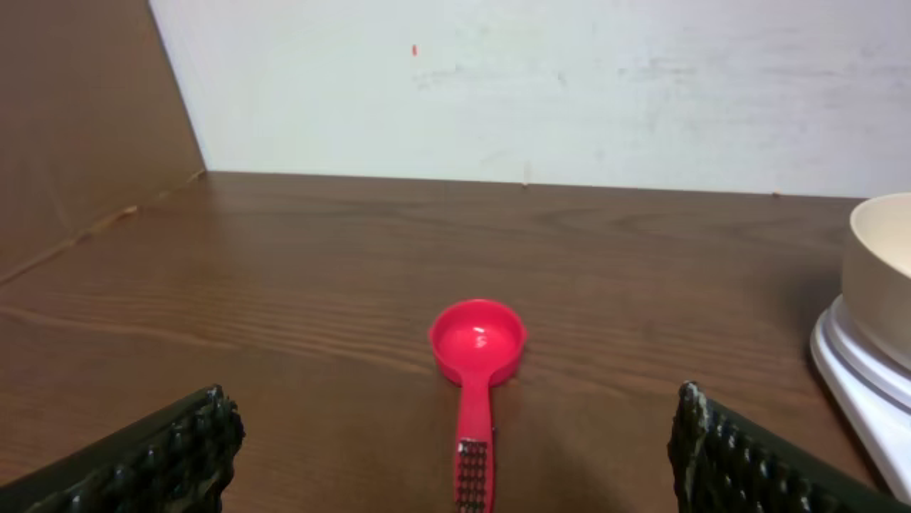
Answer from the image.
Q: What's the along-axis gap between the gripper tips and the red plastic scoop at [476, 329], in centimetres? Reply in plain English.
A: Measured along the approach axis, the fingertips are short of the red plastic scoop at [476, 329] by 20.9 cm.
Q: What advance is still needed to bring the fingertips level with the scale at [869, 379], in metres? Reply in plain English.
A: Looking down the gripper's axis, the fingertips are behind the scale at [869, 379] by 0.137 m.
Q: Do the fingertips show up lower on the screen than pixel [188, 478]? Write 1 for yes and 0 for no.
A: 0.
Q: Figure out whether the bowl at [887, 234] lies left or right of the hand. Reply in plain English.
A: With the gripper as reference, the bowl at [887, 234] sits to the right.
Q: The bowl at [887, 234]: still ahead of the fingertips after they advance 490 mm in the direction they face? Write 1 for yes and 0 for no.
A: 0
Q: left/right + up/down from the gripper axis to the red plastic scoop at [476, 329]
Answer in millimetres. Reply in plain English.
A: In the gripper frame, pointing the fingers straight at the red plastic scoop at [476, 329] calls for a shift of 11 mm to the right and 124 mm down.
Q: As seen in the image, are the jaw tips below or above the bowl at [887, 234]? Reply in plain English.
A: In the image, the jaw tips are below the bowl at [887, 234].
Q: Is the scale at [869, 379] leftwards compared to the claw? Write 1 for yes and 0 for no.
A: 0
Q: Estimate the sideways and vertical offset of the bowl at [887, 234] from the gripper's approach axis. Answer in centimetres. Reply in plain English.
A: In the gripper's frame, pointing the fingers straight at the bowl at [887, 234] calls for a shift of 29.9 cm to the right and 5.4 cm down.
